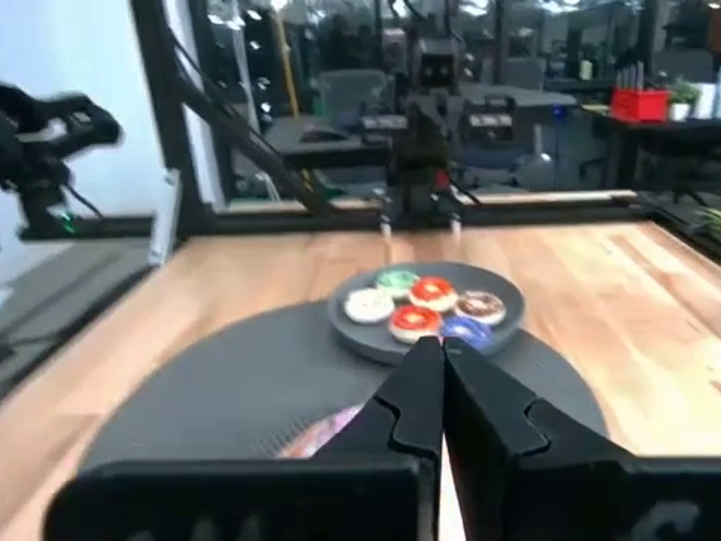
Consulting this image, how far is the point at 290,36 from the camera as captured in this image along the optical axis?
10.199 ft

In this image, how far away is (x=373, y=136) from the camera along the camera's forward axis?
0.565 meters

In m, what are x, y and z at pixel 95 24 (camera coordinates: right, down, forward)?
(-1.194, -1.110, 2.291)

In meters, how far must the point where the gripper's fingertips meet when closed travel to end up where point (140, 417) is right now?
0.352

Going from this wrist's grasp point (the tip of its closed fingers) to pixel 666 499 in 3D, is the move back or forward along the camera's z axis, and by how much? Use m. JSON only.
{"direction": "back", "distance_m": 0.074}

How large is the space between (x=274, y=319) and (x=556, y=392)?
0.944 ft

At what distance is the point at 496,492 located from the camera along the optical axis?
0.064m

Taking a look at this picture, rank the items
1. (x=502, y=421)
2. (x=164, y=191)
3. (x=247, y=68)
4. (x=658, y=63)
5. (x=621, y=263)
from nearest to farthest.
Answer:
(x=502, y=421) < (x=621, y=263) < (x=164, y=191) < (x=658, y=63) < (x=247, y=68)

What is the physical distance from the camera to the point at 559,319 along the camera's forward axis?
482 millimetres

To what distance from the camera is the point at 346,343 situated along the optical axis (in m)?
0.456

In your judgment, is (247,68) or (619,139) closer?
(619,139)

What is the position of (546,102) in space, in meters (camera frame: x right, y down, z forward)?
(0.456, -0.411, 1.166)

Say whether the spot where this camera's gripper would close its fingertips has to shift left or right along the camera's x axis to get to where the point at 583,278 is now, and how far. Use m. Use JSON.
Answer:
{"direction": "right", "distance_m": 0.247}

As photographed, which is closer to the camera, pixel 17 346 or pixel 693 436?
pixel 693 436

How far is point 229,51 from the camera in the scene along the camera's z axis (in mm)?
3176

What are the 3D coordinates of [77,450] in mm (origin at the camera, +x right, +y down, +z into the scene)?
(-202, 129, 362)

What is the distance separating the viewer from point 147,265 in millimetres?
690

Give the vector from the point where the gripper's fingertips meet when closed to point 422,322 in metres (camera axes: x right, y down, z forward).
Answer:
(0.040, 0.029, 0.343)

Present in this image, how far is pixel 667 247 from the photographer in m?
0.633

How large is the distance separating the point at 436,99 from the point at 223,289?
335 mm

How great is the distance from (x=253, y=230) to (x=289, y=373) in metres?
0.395

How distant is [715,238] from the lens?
60.2 centimetres

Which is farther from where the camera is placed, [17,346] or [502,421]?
[17,346]

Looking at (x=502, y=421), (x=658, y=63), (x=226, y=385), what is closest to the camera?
(x=502, y=421)

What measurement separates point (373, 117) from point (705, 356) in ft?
1.353

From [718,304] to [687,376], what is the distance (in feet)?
0.514

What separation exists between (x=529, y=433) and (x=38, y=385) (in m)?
0.489
